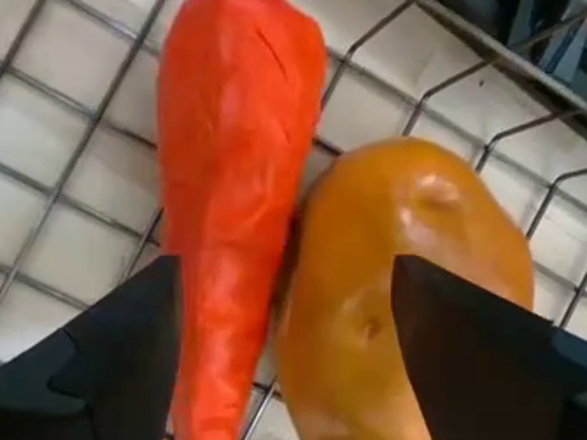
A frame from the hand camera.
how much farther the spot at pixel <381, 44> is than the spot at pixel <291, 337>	3.9 centimetres
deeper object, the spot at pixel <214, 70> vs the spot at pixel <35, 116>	The spot at pixel <35, 116>
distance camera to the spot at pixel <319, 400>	13.9 centimetres
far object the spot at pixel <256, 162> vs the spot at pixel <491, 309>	The spot at pixel <256, 162>
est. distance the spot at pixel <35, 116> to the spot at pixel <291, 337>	9.5 centimetres
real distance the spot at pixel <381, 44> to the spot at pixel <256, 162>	7.1 centimetres
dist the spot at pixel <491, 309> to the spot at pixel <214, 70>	8.6 centimetres
